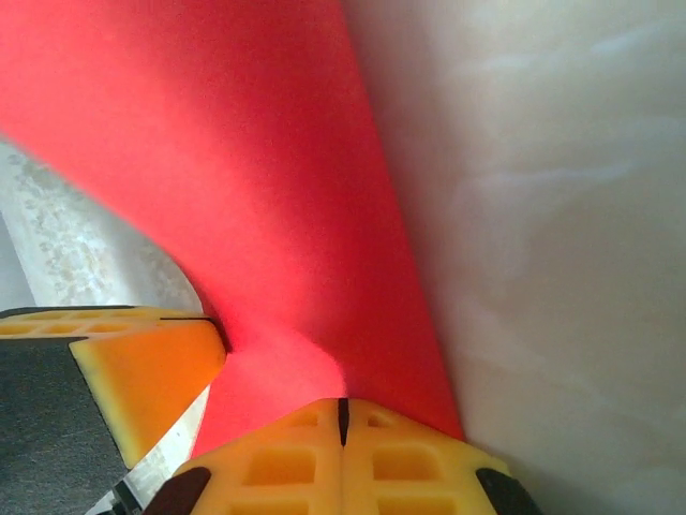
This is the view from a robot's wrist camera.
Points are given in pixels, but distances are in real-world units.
The distance of the spot at pixel (383, 437) from the spot at pixel (478, 372) is about 0.8 inches.
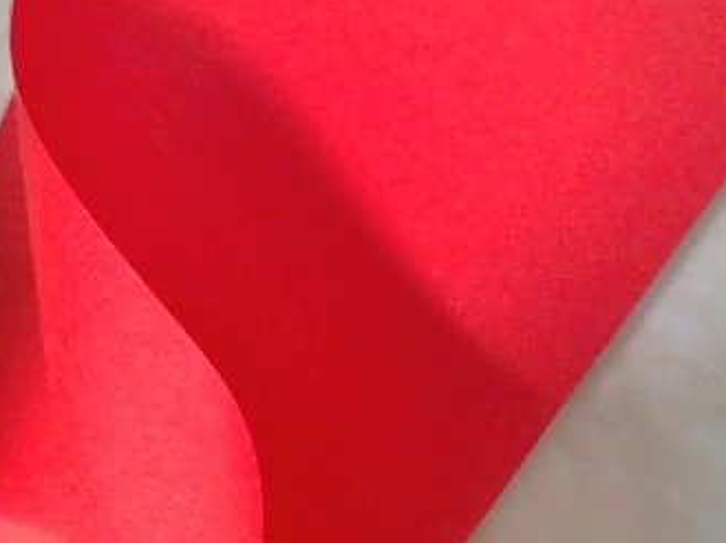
The distance of the spot at pixel (111, 243) from the spot at pixel (283, 16) is about 1.6 inches.
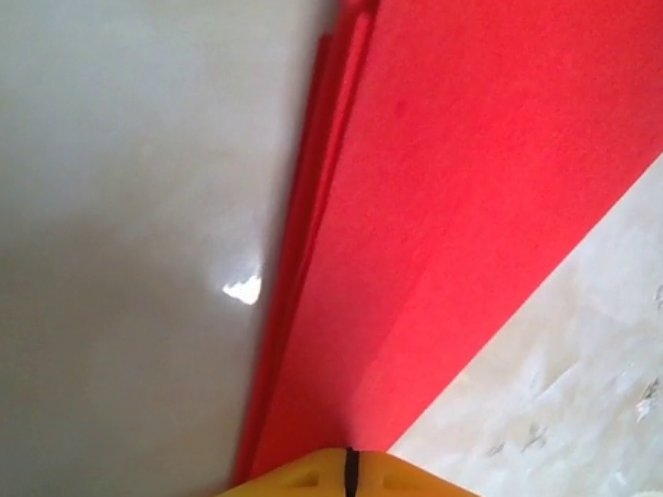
The distance of the spot at pixel (35, 265) from the spot at pixel (214, 298) is about 0.8 inches.
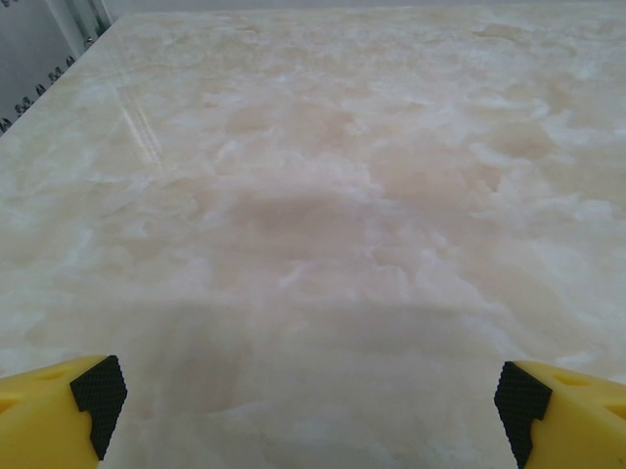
The distance of the spot at pixel (299, 139) from the spot at pixel (132, 316) is about 5.6 inches.
